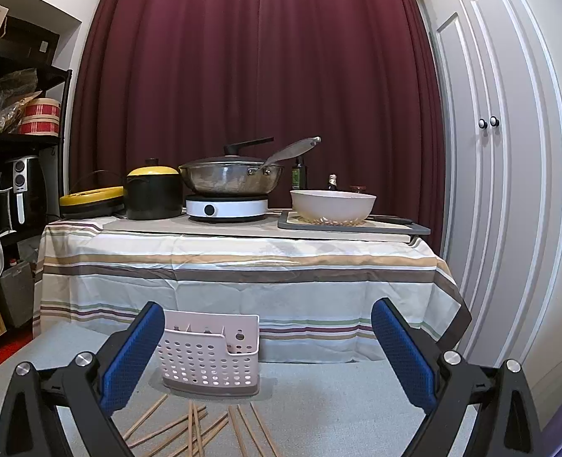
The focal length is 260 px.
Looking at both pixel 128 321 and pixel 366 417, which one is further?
pixel 128 321

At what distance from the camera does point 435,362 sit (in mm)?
69

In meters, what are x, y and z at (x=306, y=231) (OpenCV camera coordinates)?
(0.065, 0.007, 0.638)

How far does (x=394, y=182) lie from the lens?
101.1 cm

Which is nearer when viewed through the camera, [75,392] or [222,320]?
[75,392]

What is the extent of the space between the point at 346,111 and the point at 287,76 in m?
0.29

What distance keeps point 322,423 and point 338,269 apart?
1.060 feet

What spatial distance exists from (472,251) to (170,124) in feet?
4.59

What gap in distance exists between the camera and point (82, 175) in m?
0.99

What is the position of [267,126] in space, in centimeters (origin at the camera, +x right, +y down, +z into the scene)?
(-5.4, -42.7, 100.6)

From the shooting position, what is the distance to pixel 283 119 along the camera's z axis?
3.313 ft

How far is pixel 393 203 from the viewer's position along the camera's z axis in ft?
3.37

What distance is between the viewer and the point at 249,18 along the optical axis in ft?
2.84

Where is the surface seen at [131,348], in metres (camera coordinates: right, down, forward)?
(-0.056, 0.045, 0.077)

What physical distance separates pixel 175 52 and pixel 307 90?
0.68 metres

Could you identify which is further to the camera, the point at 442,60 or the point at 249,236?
the point at 442,60

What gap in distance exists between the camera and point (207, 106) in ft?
3.27

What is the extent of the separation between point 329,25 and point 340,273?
3.608ft

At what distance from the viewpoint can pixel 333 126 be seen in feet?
3.35

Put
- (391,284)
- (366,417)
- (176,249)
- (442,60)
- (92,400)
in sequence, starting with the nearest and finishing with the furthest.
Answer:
(92,400)
(366,417)
(391,284)
(176,249)
(442,60)

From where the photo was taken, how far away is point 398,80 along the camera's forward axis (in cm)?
84.8

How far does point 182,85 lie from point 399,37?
39.53 inches

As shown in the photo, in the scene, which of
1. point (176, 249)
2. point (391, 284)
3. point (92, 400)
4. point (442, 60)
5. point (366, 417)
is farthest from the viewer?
point (442, 60)
